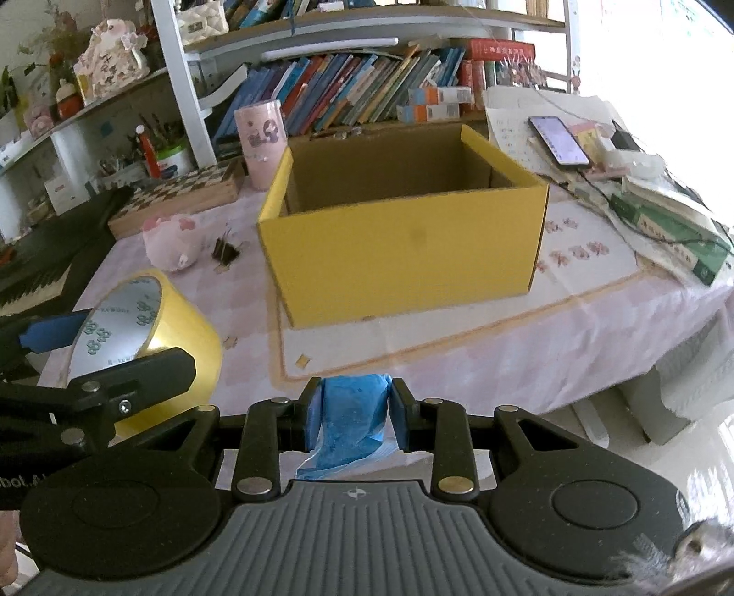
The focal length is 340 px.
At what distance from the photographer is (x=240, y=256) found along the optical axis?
444 millimetres

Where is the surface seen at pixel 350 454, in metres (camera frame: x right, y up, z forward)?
(-0.001, -0.057, 0.123)

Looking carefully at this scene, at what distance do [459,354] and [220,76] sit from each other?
952mm

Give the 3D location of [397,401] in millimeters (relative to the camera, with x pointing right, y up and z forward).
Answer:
(15, -32, 111)

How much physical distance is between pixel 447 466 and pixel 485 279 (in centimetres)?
26.6

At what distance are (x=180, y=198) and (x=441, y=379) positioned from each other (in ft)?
1.83

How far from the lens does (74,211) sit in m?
0.66

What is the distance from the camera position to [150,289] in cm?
16.0

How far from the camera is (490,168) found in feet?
1.12

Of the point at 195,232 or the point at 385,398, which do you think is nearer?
the point at 385,398

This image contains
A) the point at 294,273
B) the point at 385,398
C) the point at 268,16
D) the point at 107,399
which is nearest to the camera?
the point at 107,399

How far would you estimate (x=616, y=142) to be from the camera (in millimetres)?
470

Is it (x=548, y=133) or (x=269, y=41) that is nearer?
(x=548, y=133)

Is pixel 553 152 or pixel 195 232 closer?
pixel 195 232

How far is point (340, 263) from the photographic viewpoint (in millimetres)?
279

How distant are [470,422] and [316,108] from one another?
31.69 inches

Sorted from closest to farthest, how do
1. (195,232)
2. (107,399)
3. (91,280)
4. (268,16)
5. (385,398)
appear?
(107,399) < (385,398) < (195,232) < (91,280) < (268,16)

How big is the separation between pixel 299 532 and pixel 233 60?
3.314 feet

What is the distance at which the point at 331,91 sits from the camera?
0.69 metres

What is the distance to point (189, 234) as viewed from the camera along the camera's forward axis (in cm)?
40.8

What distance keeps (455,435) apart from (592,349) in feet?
1.07

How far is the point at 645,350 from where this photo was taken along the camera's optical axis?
0.34 meters

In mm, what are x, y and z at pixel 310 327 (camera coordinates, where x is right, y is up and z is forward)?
(-41, -21, 328)
